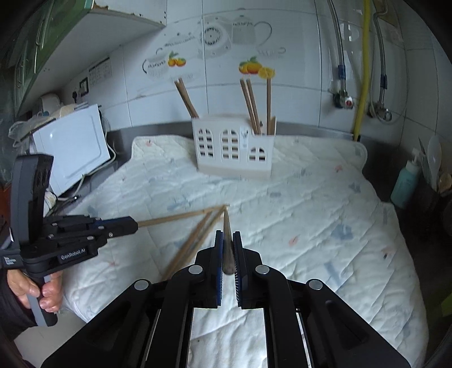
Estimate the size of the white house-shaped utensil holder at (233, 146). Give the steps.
Real size ~ 18.8 cm
Opposite edges: (194, 144), (273, 150)
Size in the image = sqrt((273 - 194)**2 + (150 - 144)**2) = 79 px
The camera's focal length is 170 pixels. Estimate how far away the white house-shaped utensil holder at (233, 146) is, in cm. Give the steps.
Distance from the camera = focal length * real size / size in the image = 170 * 18.8 / 79 = 40.5 cm
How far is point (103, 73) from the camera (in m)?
0.46
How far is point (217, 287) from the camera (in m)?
0.07
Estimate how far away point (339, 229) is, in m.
0.25
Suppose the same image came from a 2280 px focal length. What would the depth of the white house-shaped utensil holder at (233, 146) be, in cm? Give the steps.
Distance from the camera = focal length * real size / size in the image = 2280 * 18.8 / 79 = 542.6 cm
